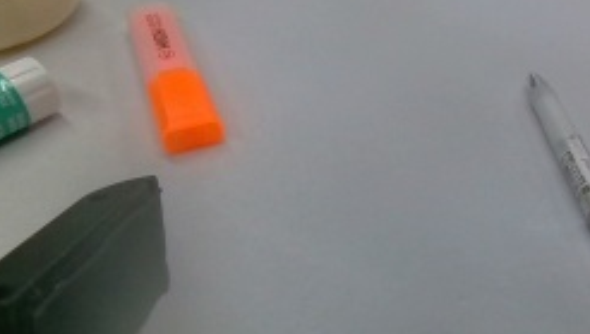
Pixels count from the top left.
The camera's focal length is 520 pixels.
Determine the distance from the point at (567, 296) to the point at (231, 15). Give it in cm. roughly 23.3 cm
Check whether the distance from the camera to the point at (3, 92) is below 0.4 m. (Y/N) Y
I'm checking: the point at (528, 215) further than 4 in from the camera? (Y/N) Y
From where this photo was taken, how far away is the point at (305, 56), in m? roughly 0.268 m
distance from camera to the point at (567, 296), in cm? roughly 15.3 cm
